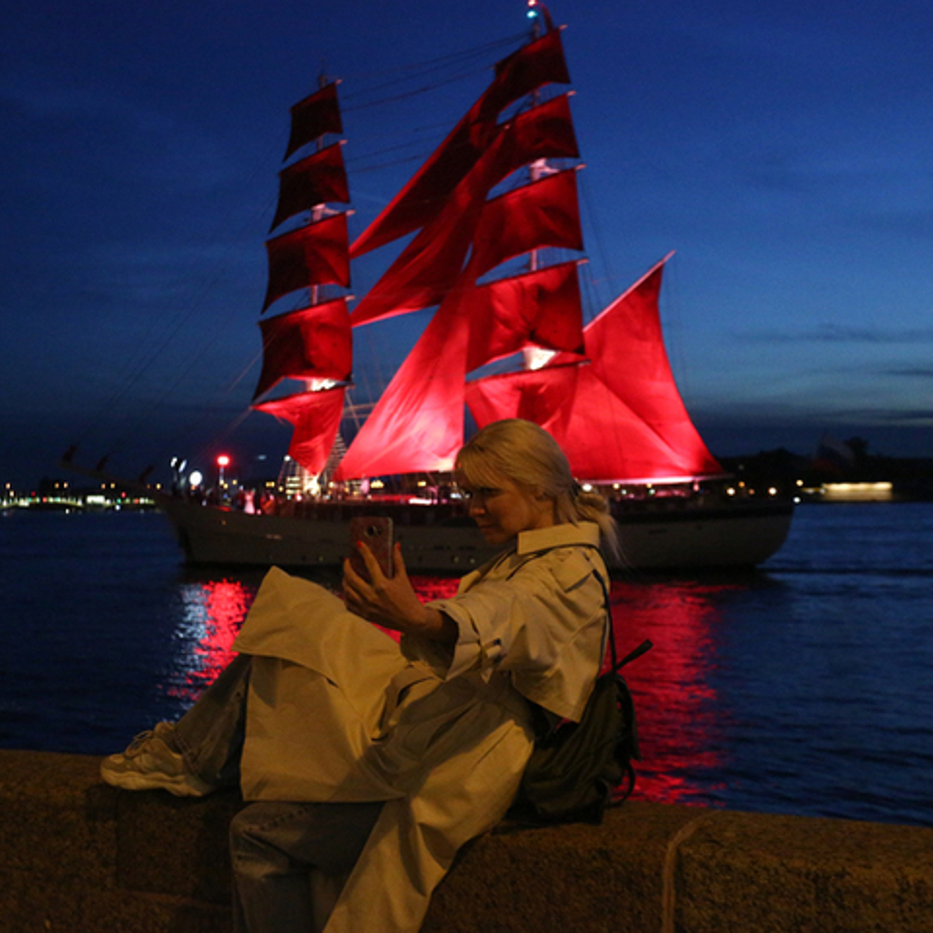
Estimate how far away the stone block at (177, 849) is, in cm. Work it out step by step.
Edge pixels: (115, 849), (228, 849)
Physical size ~ 25.0 cm
Apparent size = 228 - 115 = 113 px
Focal length ~ 1230 px
Distance = focal length * physical size / apparent size = 1230 * 25.0 / 113 = 272.1 cm
